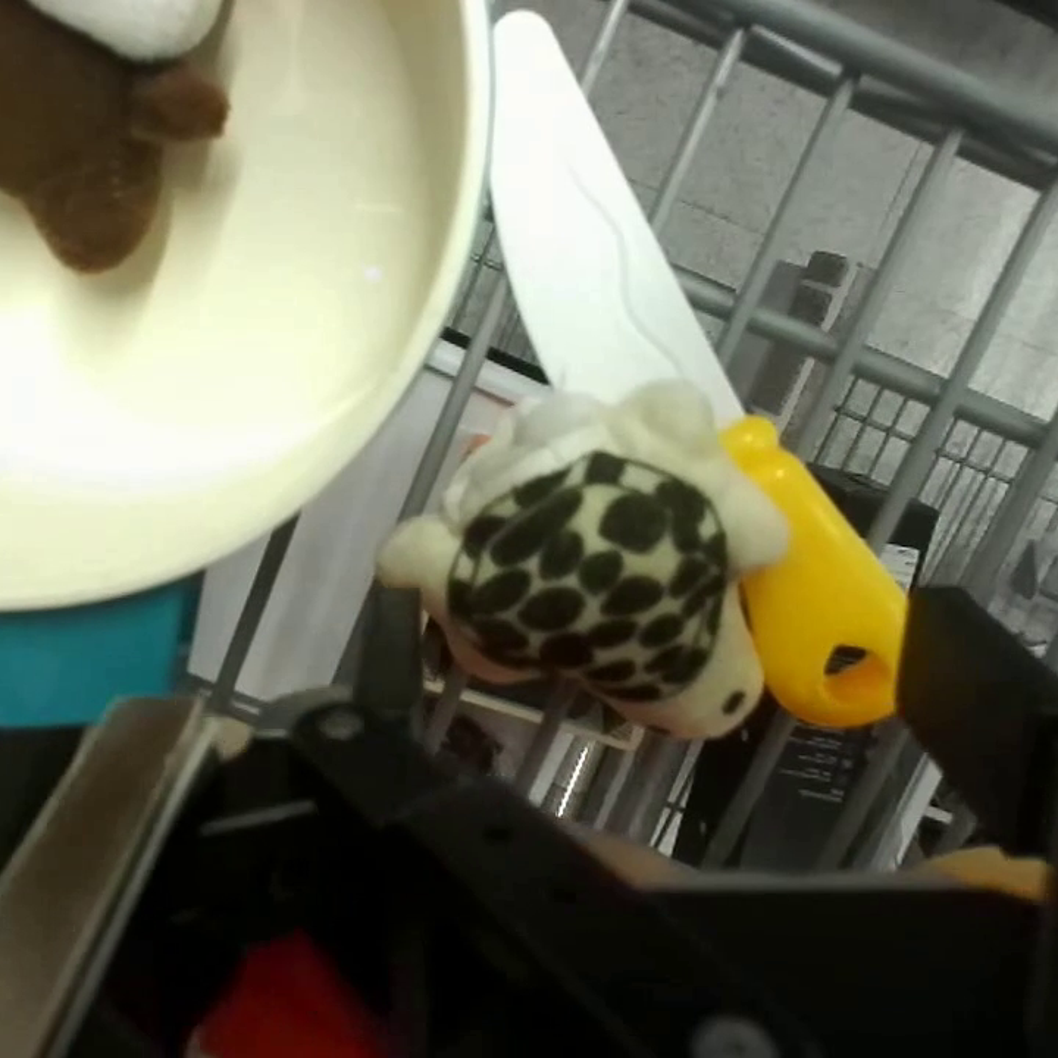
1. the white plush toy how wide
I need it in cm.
6.4 cm.
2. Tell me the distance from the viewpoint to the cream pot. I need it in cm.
17.8 cm.
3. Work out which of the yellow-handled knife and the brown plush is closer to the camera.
The brown plush.
